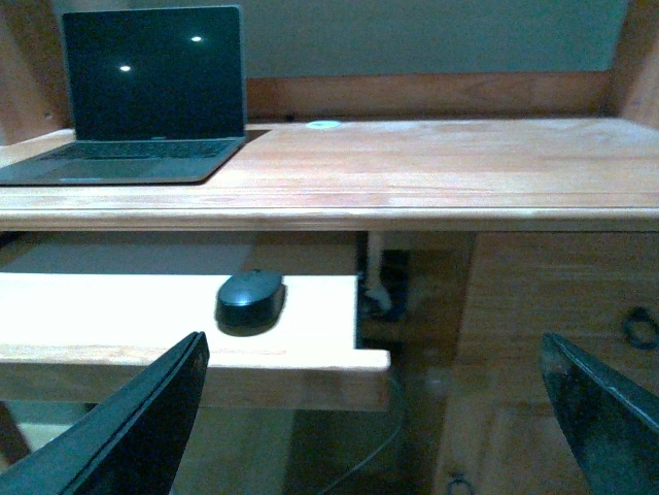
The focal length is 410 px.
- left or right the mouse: left
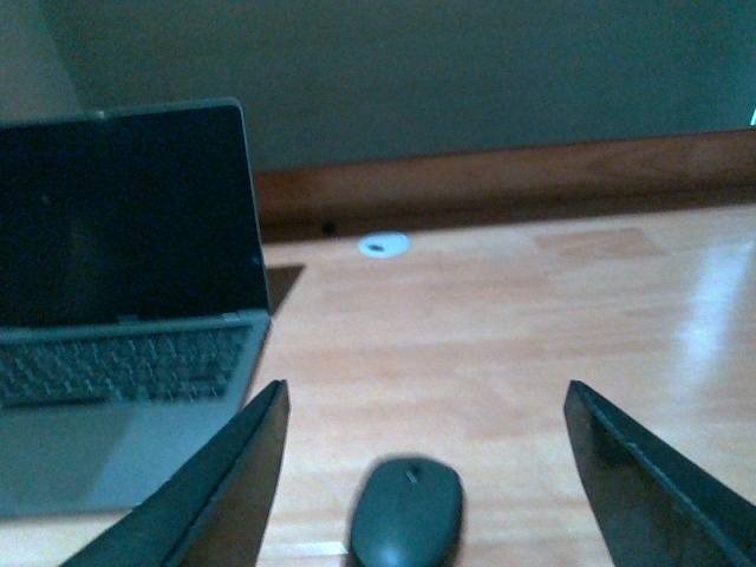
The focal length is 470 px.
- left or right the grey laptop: left
